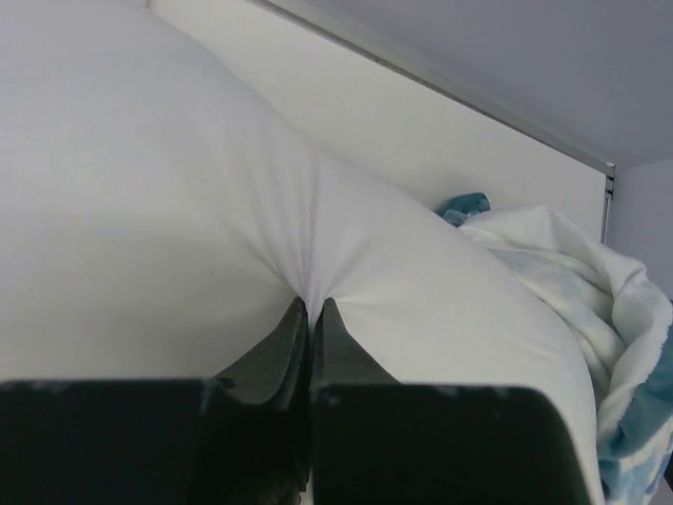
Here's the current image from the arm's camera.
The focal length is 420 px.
Euclidean distance the point at (109, 457) to the point at (613, 177) (cm): 104.4
estimated 3D distance, the point at (296, 372) to the point at (460, 59) (cm): 61.8
greater camera distance (the point at (359, 136), the point at (613, 177)): point at (613, 177)
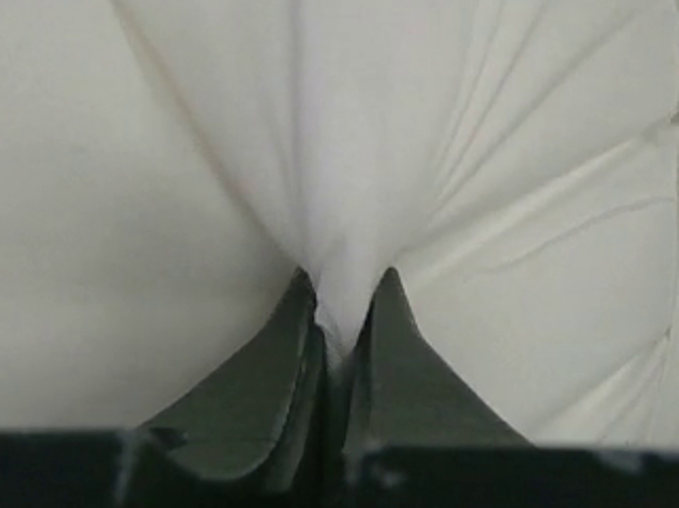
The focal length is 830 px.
Euclidean distance the point at (431, 391) to the point at (47, 456) (cm): 5.9
estimated 3D distance, the point at (283, 397) to the point at (336, 380) (cm): 1.0
greater camera distance (the point at (431, 391), the point at (47, 456)): point at (431, 391)
